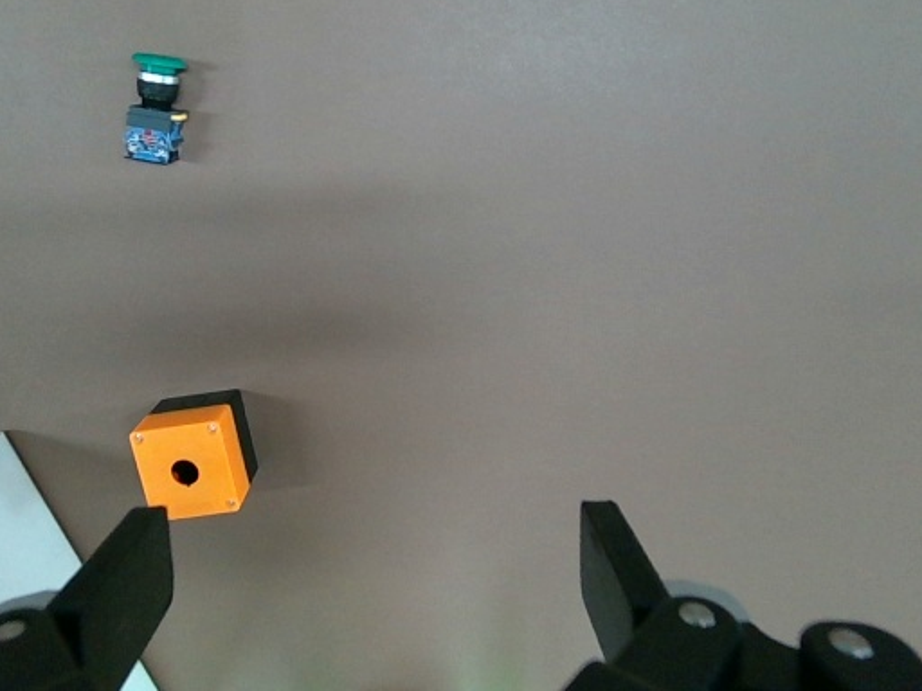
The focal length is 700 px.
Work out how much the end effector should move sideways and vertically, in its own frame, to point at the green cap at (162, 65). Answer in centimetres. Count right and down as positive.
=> [-17.2, -16.1]
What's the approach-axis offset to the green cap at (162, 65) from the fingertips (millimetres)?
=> 359
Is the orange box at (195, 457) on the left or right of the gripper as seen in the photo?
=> left
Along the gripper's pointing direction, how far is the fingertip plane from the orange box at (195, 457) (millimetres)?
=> 359
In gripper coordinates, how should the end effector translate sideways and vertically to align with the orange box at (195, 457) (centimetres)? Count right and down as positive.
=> [-16.0, 13.3]
